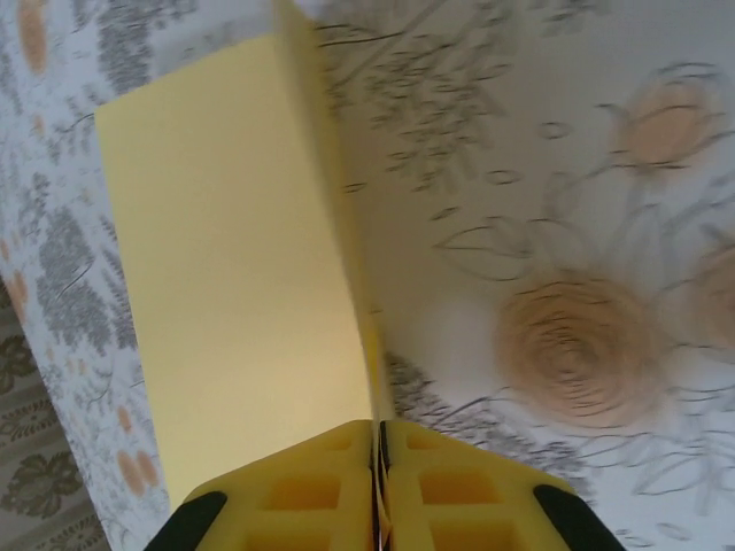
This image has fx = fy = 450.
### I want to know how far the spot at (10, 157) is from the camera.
33.2 centimeters from the camera.

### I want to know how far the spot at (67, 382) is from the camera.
39.1 centimeters from the camera.

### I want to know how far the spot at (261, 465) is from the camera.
7.1 centimeters from the camera.

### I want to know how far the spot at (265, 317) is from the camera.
12.9 centimeters from the camera.

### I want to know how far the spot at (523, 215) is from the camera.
10.9 centimeters from the camera.

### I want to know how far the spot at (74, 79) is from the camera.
23.6 centimeters from the camera.

